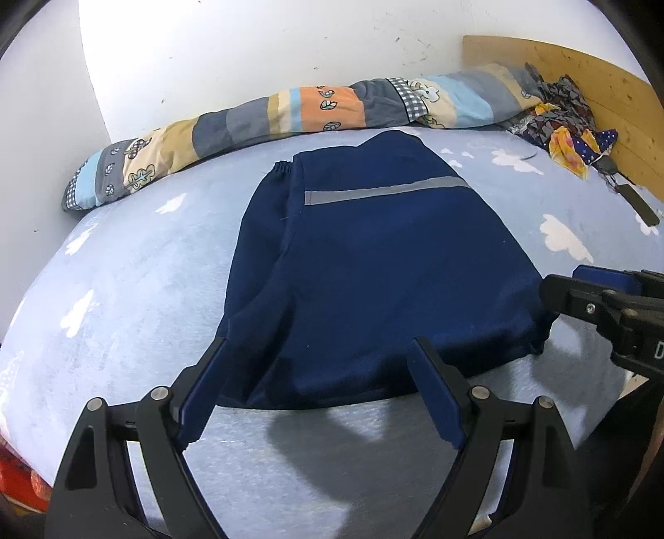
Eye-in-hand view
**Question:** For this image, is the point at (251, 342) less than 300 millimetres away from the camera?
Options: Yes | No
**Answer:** Yes

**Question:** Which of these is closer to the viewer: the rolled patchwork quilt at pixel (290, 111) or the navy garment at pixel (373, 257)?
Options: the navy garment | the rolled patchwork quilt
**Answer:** the navy garment

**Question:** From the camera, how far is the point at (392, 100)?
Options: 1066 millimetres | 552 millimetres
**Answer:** 552 millimetres

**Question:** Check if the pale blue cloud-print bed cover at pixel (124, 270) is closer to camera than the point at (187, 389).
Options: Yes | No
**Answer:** No

